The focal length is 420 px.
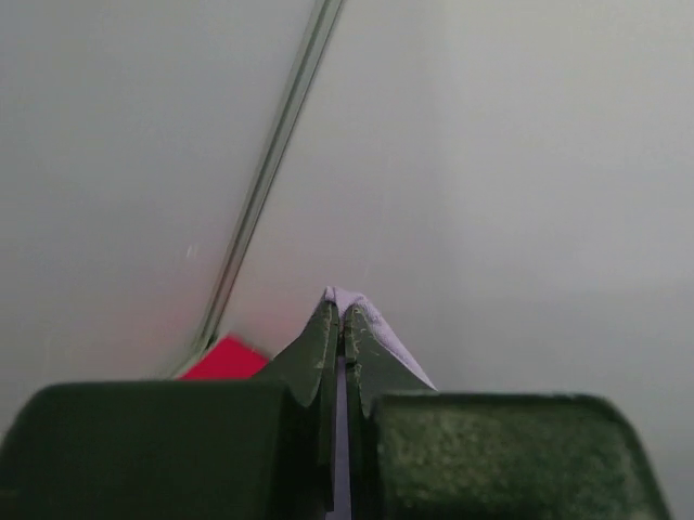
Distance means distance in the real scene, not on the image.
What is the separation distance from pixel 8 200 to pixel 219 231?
38.4 cm

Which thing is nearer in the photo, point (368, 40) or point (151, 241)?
point (151, 241)

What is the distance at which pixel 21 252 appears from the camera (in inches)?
12.89

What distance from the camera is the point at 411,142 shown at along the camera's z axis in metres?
0.670

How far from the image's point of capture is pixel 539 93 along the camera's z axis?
610mm

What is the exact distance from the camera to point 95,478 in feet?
0.098

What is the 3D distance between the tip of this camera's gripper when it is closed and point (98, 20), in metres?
0.306

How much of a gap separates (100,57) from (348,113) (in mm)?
414

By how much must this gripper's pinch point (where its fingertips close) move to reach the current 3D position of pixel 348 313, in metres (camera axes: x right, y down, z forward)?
(0.002, -0.003, -0.014)

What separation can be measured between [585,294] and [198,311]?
26.36 inches

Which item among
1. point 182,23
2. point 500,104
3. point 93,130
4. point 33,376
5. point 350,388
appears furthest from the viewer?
point 500,104

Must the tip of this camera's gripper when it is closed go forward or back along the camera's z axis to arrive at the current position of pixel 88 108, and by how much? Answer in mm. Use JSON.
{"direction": "forward", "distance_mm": 179}

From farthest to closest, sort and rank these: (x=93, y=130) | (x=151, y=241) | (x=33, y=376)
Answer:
(x=151, y=241), (x=33, y=376), (x=93, y=130)

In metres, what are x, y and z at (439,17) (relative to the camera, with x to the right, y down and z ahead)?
(0.132, -0.357, 0.607)

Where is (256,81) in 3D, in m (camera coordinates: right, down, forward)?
(-0.123, -0.244, 0.563)

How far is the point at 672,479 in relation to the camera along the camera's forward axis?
771 mm

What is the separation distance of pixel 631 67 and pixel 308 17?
1.508ft

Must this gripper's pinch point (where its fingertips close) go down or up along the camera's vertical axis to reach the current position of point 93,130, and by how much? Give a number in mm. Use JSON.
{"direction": "up", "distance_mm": 129}

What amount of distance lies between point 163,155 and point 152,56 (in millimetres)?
104

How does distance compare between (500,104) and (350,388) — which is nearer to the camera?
(350,388)

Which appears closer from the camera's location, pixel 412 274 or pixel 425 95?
pixel 425 95

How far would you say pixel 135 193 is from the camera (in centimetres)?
42.9

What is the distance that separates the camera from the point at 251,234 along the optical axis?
77.8cm

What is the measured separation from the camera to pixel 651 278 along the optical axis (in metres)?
0.661

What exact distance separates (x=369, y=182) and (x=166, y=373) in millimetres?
501

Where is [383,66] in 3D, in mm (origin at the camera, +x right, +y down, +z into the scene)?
(53, -303, 644)

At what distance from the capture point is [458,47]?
0.613 metres
